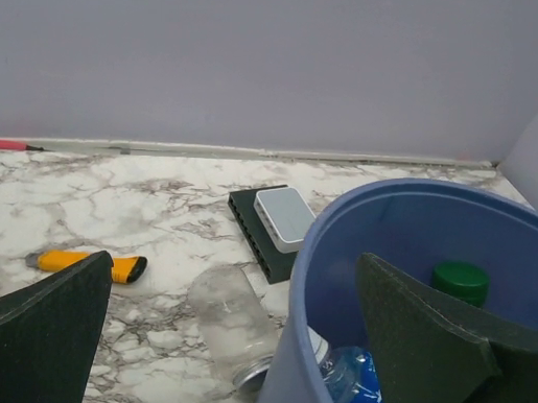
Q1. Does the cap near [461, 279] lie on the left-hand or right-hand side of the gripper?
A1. right

